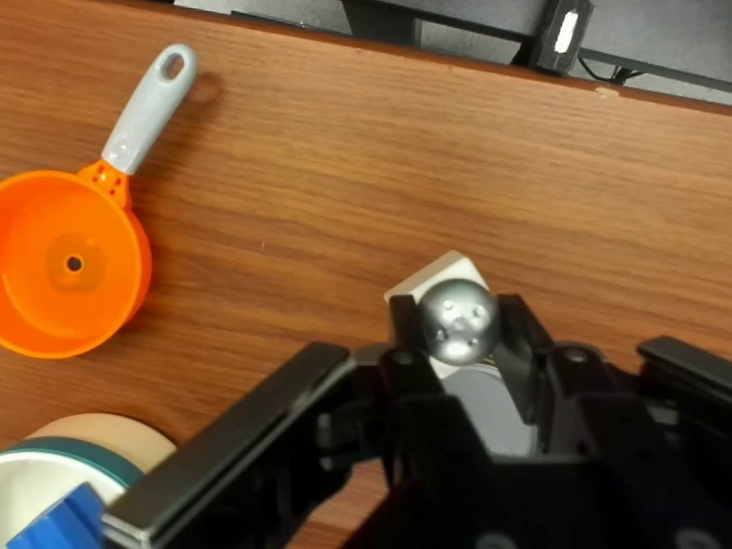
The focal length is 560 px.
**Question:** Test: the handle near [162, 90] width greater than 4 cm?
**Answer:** no

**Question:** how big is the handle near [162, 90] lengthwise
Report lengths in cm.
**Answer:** 6.4

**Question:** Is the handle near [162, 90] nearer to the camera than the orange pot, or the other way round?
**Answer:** handle

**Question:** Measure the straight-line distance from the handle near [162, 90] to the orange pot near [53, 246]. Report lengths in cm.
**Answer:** 10.6

